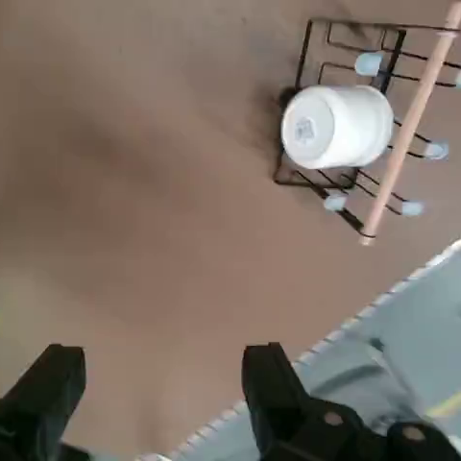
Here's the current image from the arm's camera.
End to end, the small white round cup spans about 12.1 centimeters.
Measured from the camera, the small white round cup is 37.5 centimeters away.
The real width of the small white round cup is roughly 8.6 centimeters.
